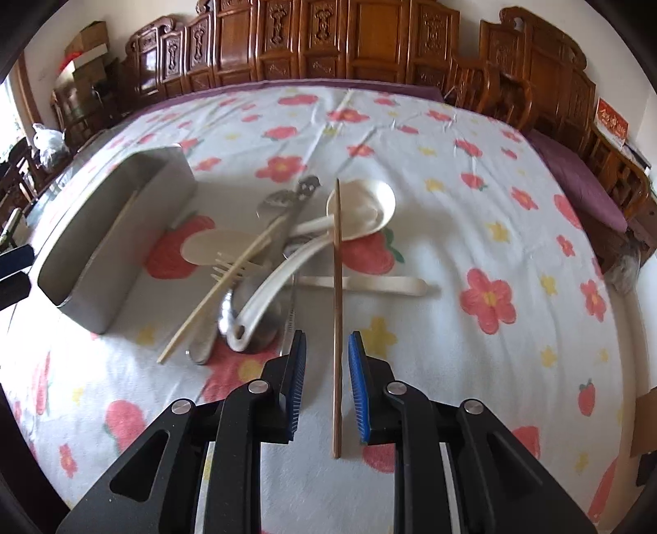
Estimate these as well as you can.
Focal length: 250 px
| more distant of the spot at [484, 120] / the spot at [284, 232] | the spot at [484, 120] |
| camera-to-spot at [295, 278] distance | 18.1 cm |
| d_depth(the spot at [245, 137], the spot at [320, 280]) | 13.5 cm |
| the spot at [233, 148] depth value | 29.9 cm |
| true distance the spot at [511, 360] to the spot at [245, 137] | 40.4 cm |
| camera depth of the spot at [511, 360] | 14.0 cm |
